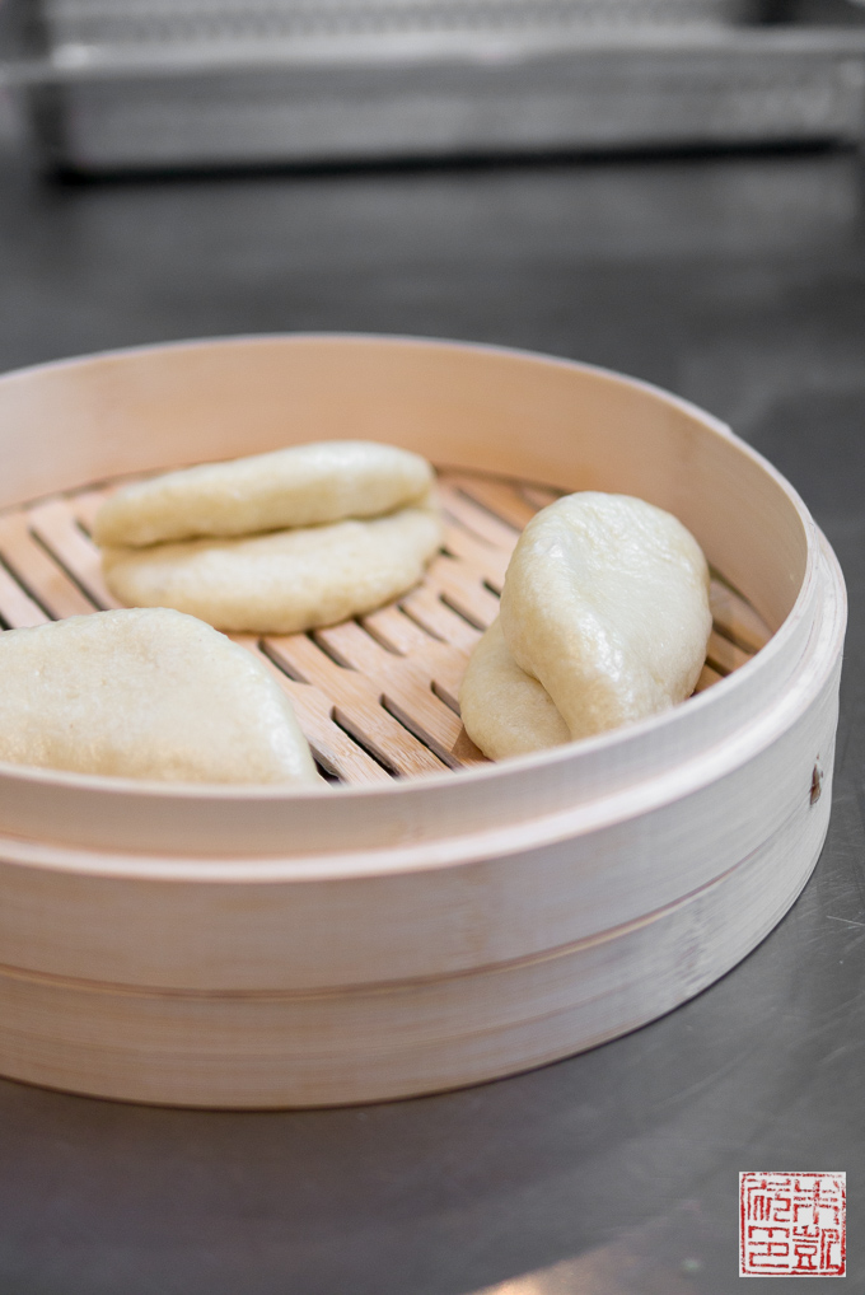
Q1. What depth would a depth sensor at the camera report for the pale dough bun at pixel <265, 492>?
A: 38.2 centimeters B: 54.8 centimeters
A1. B

Q2. The length of the pale dough bun at pixel <265, 492> is what?
A: 9.3 centimeters B: 38.7 centimeters C: 4.6 centimeters D: 19.0 centimeters
A2. A

